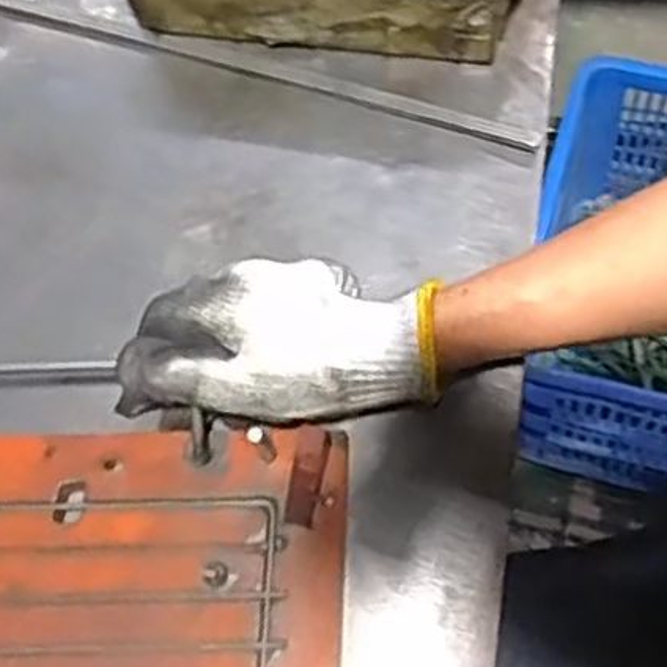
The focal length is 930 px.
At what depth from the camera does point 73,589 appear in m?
0.441

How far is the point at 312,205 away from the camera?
51.3 centimetres

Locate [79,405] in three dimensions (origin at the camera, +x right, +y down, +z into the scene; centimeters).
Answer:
(-12.4, 3.3, 48.5)

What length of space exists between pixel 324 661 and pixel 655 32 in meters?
1.228

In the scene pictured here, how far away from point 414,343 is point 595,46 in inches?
45.04

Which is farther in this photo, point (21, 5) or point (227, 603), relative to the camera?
point (21, 5)

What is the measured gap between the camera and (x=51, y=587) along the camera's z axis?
1.451 ft

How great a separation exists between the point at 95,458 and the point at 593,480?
2.596 ft

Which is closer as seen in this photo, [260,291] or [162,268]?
[260,291]

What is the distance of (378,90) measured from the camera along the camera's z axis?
0.529m

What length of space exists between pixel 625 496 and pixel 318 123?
2.440ft

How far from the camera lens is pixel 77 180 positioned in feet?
1.771

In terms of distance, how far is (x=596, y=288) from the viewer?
396 millimetres

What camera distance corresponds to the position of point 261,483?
0.450 meters

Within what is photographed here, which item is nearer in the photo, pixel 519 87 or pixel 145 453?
pixel 145 453

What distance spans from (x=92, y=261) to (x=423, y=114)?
20.1cm

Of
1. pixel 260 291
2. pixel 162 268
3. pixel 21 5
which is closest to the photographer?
pixel 260 291

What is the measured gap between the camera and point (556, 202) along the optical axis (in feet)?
3.501

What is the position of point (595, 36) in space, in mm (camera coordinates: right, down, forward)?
(412, -467, 1389)

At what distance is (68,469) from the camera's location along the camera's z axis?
0.463m

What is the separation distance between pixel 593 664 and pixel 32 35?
50.6 centimetres

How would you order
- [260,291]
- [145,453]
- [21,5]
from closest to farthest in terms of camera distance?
[260,291] < [145,453] < [21,5]

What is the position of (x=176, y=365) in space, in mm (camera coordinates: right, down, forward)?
(-67, 13, 423)
